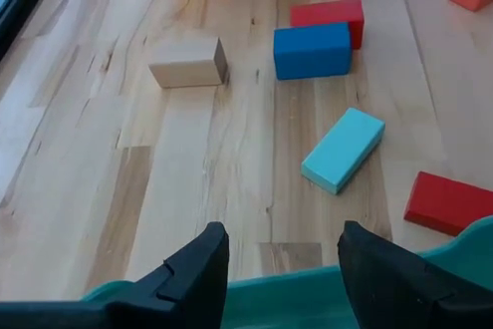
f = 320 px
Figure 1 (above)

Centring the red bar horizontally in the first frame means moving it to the left.
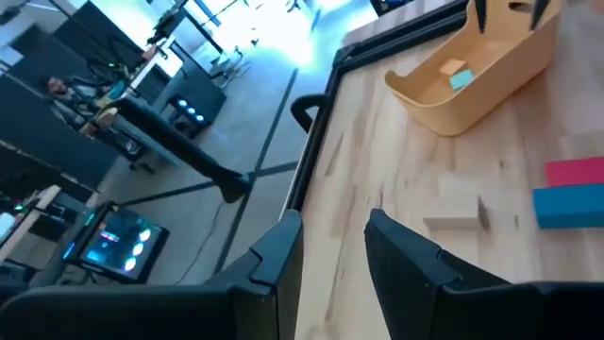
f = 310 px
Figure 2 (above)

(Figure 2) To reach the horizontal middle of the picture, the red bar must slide left.
